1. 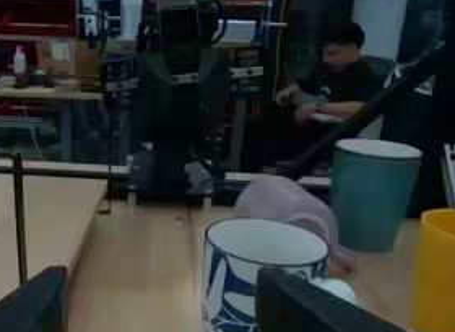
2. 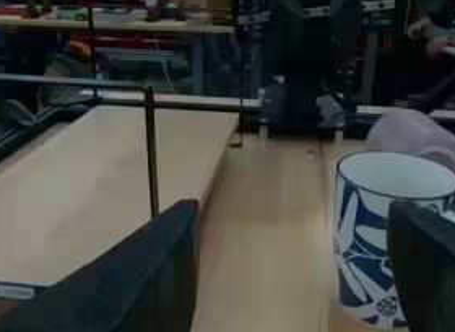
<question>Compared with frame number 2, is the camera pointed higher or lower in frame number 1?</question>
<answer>Higher</answer>
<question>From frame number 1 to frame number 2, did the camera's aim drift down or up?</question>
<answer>Down</answer>
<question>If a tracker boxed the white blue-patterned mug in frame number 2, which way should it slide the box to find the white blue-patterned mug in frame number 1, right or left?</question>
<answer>Left</answer>
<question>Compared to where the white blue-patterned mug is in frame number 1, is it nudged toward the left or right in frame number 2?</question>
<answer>Right</answer>
